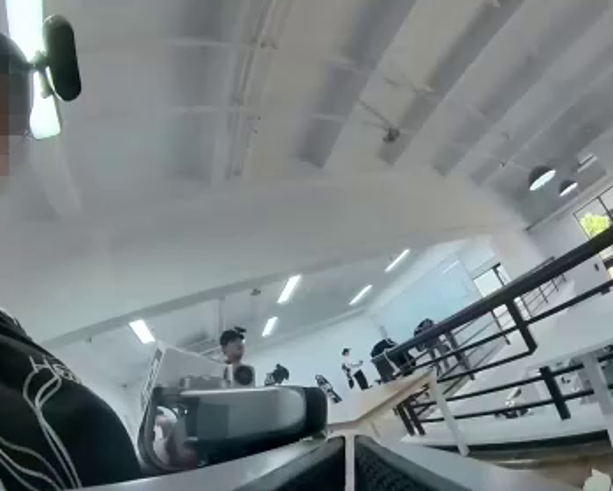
The 3D distance between the point at (113, 212) and the point at (242, 152) comes to 1.7 m.
Between the point at (254, 352) and the point at (242, 152), the one closer to the camera is the point at (242, 152).
The point at (333, 166) appears at a camera distance of 4.5 m.
